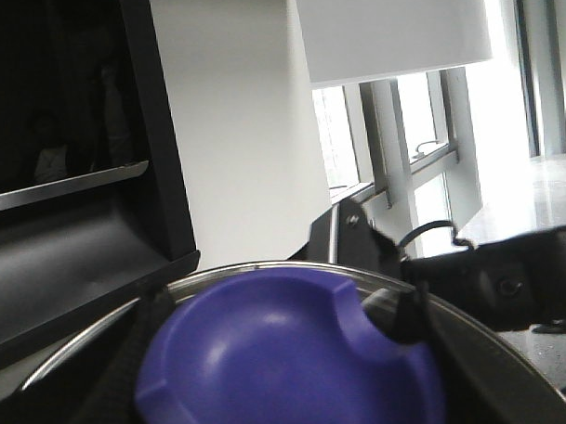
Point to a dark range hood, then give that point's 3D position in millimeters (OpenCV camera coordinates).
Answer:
(64, 173), at (-192, -35, 405)

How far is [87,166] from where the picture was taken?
1.383 feet

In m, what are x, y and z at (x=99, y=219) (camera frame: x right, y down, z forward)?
(-0.175, 0.007, 0.441)

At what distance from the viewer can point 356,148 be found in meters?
1.685

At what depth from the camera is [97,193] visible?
1.445 feet

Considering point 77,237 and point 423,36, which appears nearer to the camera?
point 77,237

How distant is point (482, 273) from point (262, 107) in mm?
446

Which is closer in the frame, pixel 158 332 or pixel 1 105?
pixel 158 332

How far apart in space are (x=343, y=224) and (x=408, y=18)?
4.063 ft

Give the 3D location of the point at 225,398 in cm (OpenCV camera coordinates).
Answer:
(-1.0, 3.3, 8.4)

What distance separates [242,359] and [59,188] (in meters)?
0.329

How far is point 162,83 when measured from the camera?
42.6 centimetres

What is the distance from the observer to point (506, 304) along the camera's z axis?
0.877 ft

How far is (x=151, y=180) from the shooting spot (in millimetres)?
433

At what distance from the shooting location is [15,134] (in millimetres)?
379

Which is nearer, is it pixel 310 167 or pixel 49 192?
pixel 49 192

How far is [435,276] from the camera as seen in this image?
0.294 m

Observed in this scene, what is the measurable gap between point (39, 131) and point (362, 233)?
29.0 centimetres
